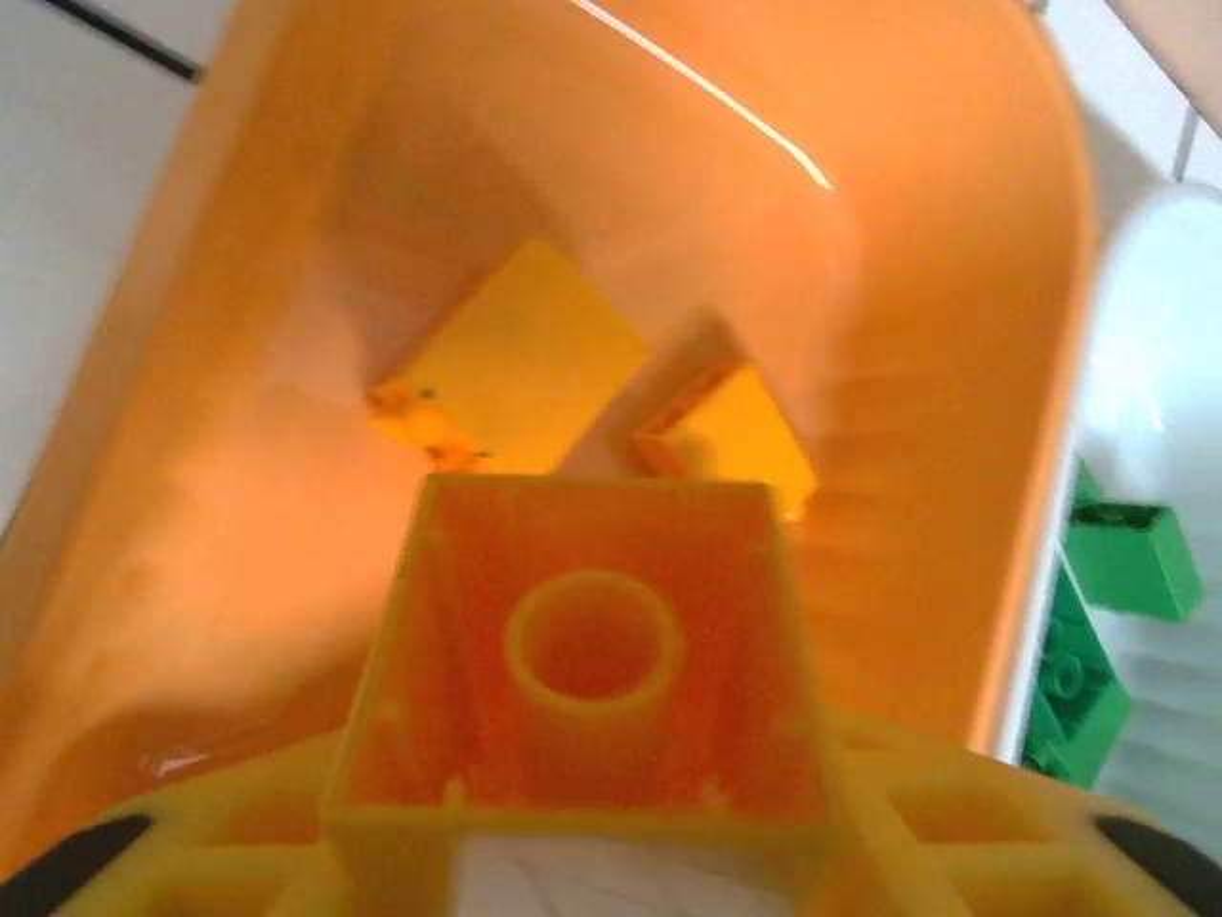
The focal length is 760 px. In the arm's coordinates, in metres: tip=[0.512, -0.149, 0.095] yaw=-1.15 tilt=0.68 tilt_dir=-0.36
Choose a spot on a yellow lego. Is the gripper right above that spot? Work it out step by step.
Yellow lego: pixel (602, 669)
Spot straight below the gripper: (437, 625)
Offset right in the image ≈ -0.006 m (measured in the arm's xy plane; from this camera angle, the point appears right of the landing spot)
Offset up in the image ≈ 0.011 m (measured in the arm's xy plane; from this camera angle, the point appears below the landing spot)
Image right, in the arm's axes = (cos(yaw), sin(yaw)) = (cos(-1.15), sin(-1.15)) = (0.408, -0.913)
Image up, in the arm's axes = (-sin(yaw), cos(yaw)) = (0.913, 0.408)
Move = offset right × image right + offset up × image up = -0.006 × (0.408, -0.913) + 0.011 × (0.913, 0.408) = (0.008, 0.010) m
Goal = tip + move = (0.512, -0.149) + (0.008, 0.010) = (0.520, -0.139) m
Distance to move = √(0.008² + 0.010²) = 0.013 m
Lined up (within 0.02 m)? 0.013 < 0.02, so yes
